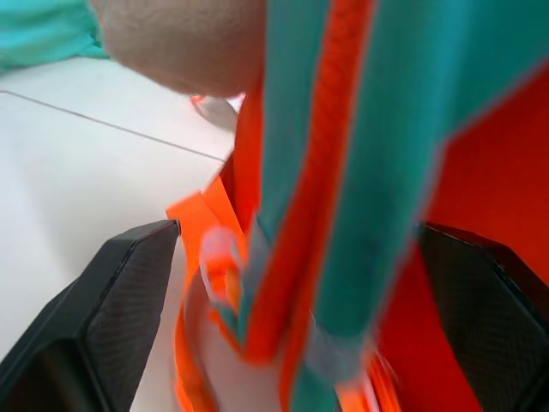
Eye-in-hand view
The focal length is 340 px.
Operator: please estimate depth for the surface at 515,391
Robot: approximately 0.063 m
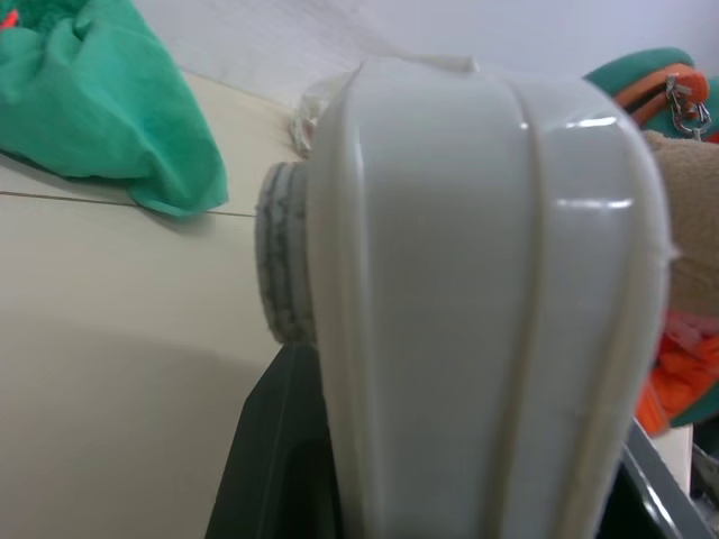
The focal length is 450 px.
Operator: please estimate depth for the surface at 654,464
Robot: approximately 0.062 m
